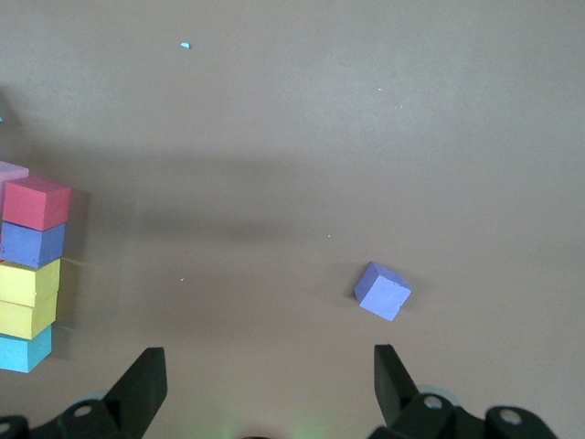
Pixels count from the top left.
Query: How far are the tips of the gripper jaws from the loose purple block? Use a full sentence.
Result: The loose purple block sits 40.2 cm from the gripper's fingertips.
